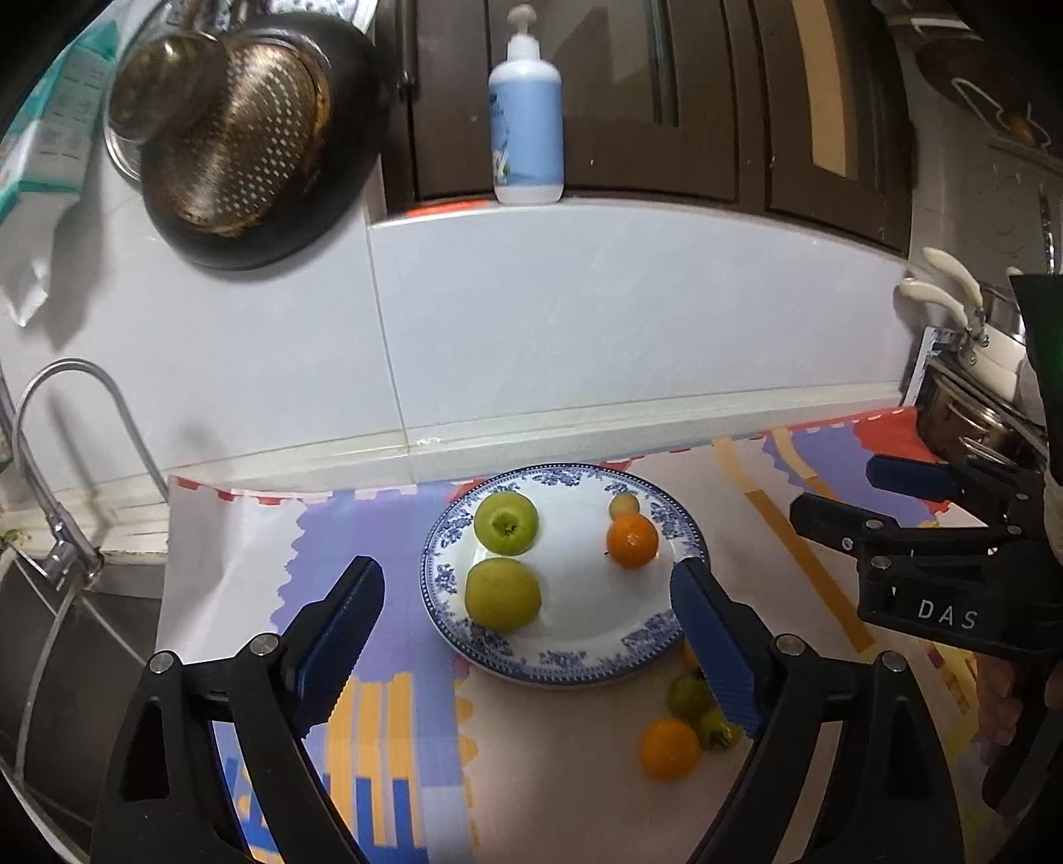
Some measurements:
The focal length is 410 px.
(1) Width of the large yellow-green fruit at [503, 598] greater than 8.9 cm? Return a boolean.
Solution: False
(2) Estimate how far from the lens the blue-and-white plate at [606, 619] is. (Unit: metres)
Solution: About 0.259 m
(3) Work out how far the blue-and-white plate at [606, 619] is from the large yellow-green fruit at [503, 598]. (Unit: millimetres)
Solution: About 76 mm
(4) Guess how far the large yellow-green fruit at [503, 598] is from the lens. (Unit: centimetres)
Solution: About 23.8 cm
